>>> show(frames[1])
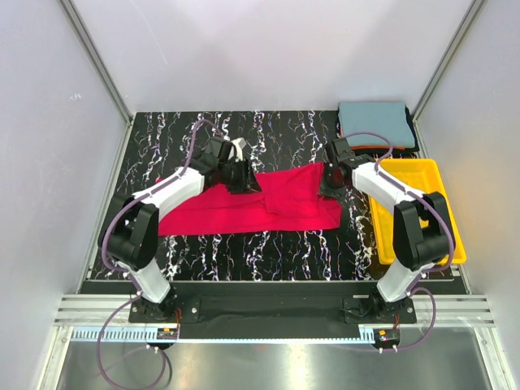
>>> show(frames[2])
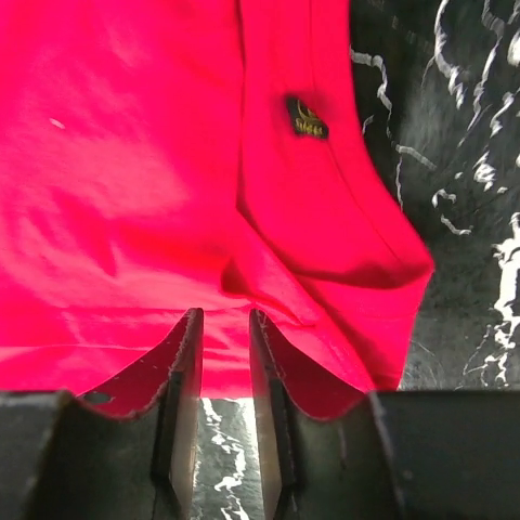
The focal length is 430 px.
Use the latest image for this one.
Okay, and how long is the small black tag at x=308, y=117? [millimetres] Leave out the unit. 19
